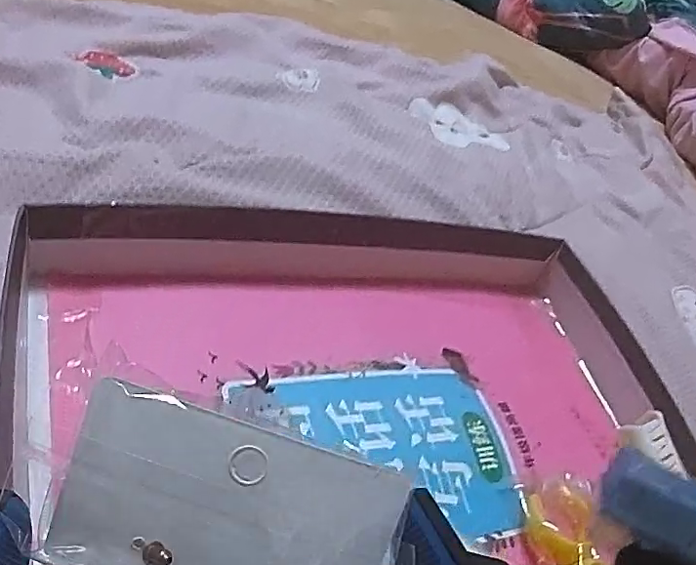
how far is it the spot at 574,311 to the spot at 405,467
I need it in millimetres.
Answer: 169 millimetres.
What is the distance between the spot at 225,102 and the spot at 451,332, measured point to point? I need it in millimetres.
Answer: 212 millimetres.
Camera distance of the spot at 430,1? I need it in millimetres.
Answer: 1002 millimetres.
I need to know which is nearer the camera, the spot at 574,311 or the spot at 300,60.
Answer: The spot at 574,311.
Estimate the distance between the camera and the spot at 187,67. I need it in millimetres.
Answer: 414 millimetres.
